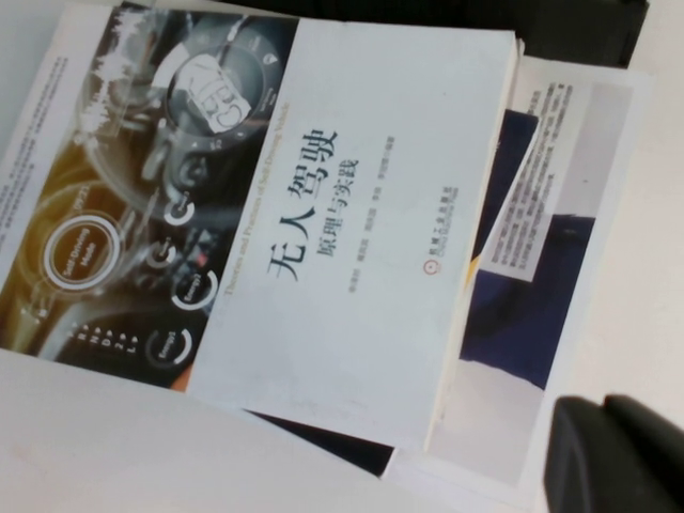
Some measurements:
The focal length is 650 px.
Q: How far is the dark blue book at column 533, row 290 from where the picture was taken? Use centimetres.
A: 30.7 centimetres
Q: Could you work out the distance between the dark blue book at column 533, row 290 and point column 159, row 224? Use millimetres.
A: 181 millimetres
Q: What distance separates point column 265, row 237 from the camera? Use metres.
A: 0.297 metres
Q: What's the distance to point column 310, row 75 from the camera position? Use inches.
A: 12.5 inches
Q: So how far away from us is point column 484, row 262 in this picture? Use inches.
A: 12.5 inches
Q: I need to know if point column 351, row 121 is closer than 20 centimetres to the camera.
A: no
